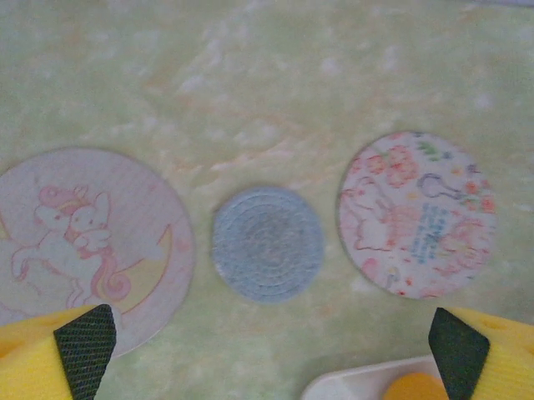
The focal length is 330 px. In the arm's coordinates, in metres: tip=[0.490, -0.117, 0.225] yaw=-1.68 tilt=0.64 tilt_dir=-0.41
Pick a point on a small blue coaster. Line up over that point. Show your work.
Small blue coaster: pixel (267, 242)
Where the gripper would land: (223, 253)
Gap right in the picture ≈ 0.040 m
Gap up in the picture ≈ 0.009 m
Picture right, in the arm's axes = (cos(yaw), sin(yaw)) = (cos(-1.68), sin(-1.68)) = (-0.109, -0.994)
Picture up, in the arm's axes = (-sin(yaw), cos(yaw)) = (0.994, -0.109)
Move = gap right × picture right + gap up × picture up = 0.040 × (-0.109, -0.994) + 0.009 × (0.994, -0.109) = (0.005, -0.041) m
Target = tip + move = (0.490, -0.117) + (0.005, -0.041) = (0.495, -0.158) m
Distance to move = √(0.005² + (-0.041)²) = 0.041 m
Already lined up (within 0.02 m)? 0.041 ≥ 0.02, so no
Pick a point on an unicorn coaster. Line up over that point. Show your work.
Unicorn coaster: pixel (83, 242)
Where the gripper would land: (223, 253)
Gap right in the picture ≈ -0.118 m
Gap up in the picture ≈ 0.009 m
Picture right, in the arm's axes = (cos(yaw), sin(yaw)) = (cos(-1.68), sin(-1.68)) = (-0.109, -0.994)
Picture up, in the arm's axes = (-sin(yaw), cos(yaw)) = (0.994, -0.109)
Move = gap right × picture right + gap up × picture up = -0.118 × (-0.109, -0.994) + 0.009 × (0.994, -0.109) = (0.022, 0.116) m
Target = tip + move = (0.490, -0.117) + (0.022, 0.116) = (0.512, -0.001) m
Distance to move = √(0.022² + 0.116²) = 0.118 m
Already lined up (within 0.02 m)? 0.118 ≥ 0.02, so no
